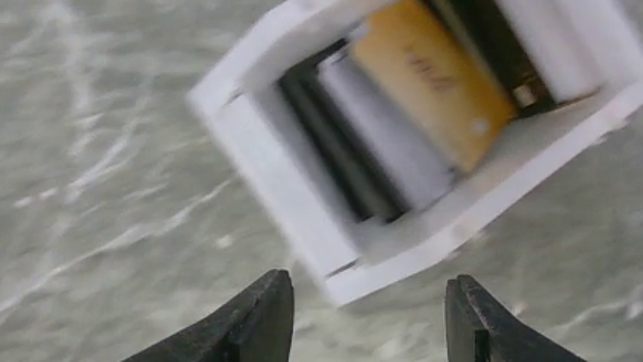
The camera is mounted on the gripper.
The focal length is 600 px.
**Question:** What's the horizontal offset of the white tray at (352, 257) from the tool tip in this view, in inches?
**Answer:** Close to 0.6 in to the left.

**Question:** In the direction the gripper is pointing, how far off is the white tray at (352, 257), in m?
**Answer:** 0.075 m ahead.

